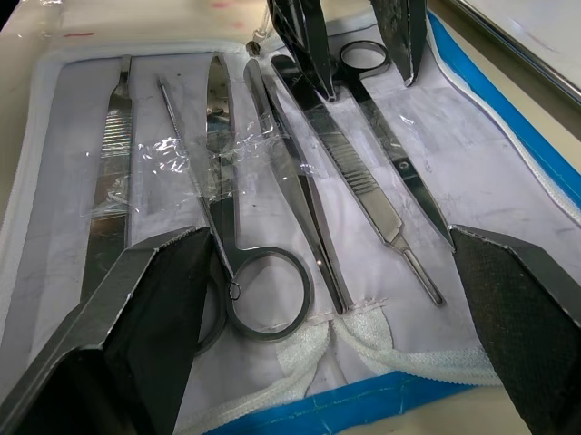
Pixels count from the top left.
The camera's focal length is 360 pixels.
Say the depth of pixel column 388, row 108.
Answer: 0.135 meters
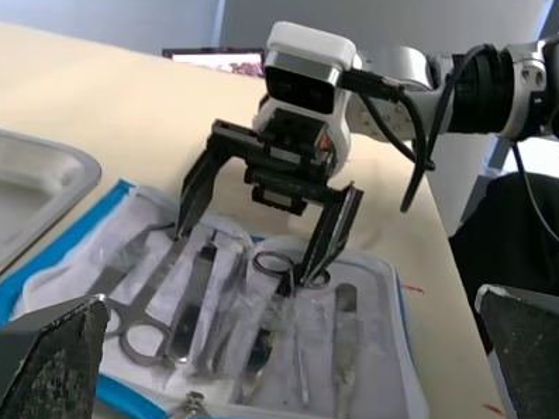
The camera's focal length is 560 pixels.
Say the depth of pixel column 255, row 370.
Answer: 0.234 meters
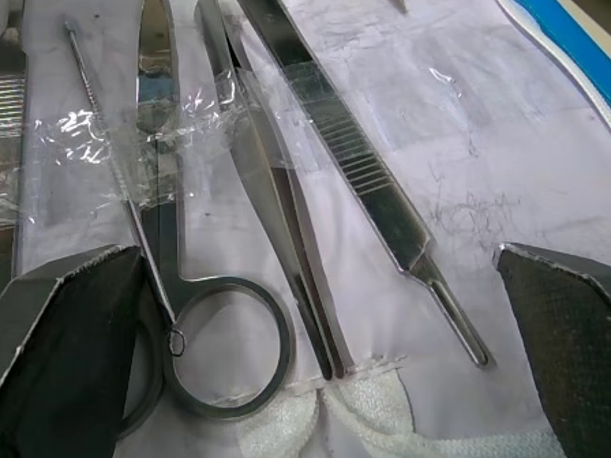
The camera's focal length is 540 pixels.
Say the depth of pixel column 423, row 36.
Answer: 0.141 meters
